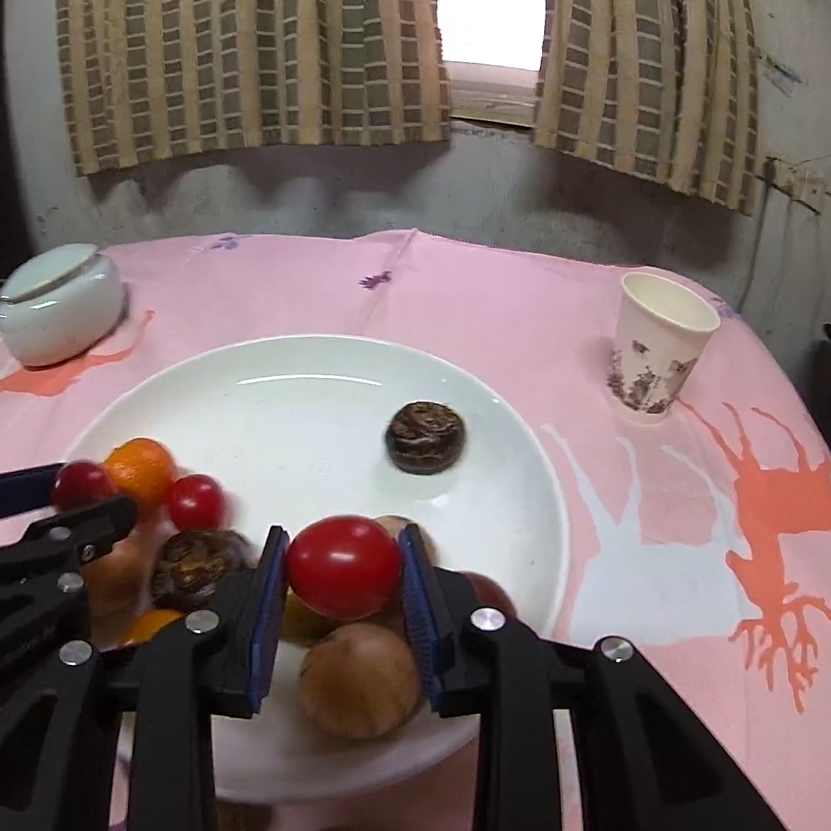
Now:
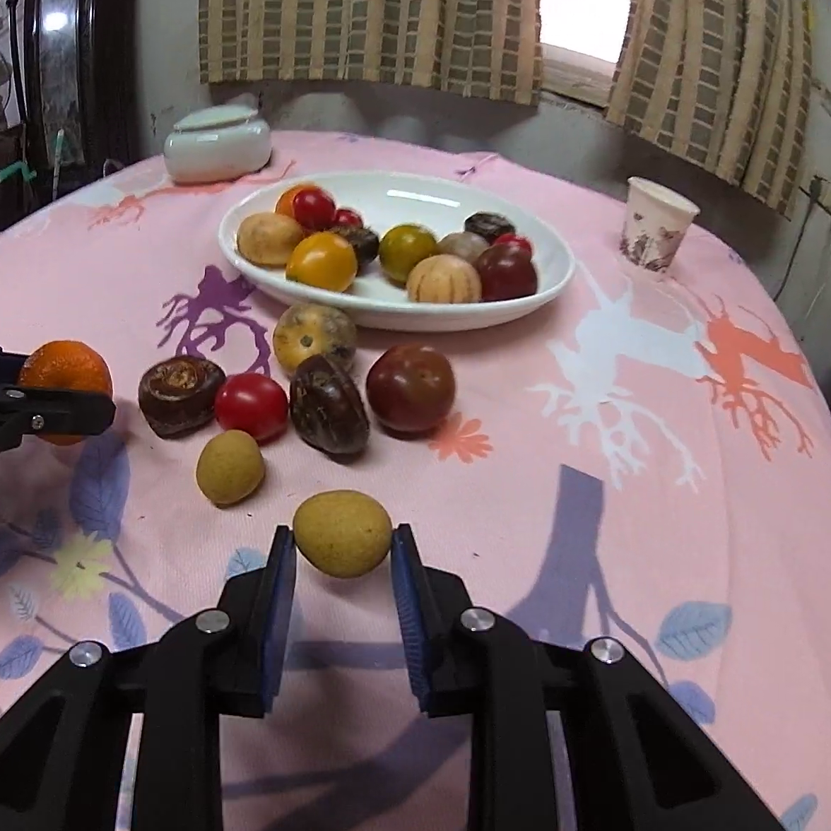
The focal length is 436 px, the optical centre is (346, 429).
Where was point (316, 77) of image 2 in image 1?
[196, 150]
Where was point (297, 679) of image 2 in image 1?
out of view
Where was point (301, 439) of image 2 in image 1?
out of view
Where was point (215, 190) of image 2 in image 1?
[58, 385]
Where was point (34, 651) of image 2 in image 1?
out of view
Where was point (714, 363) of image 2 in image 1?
[750, 583]
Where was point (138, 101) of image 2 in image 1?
[22, 203]
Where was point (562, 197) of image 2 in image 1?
[511, 289]
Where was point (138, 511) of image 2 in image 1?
out of view
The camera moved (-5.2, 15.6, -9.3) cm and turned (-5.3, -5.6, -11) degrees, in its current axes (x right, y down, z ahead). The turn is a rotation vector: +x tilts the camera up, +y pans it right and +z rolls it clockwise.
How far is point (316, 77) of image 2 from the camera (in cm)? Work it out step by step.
Match in image 1: (196, 150)
Lens distortion: too large to triangulate
Depth by eye ≈ 84.9 cm
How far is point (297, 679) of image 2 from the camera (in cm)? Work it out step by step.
Match in image 1: out of view, so can't triangulate
Depth by eye ≈ 12.5 cm
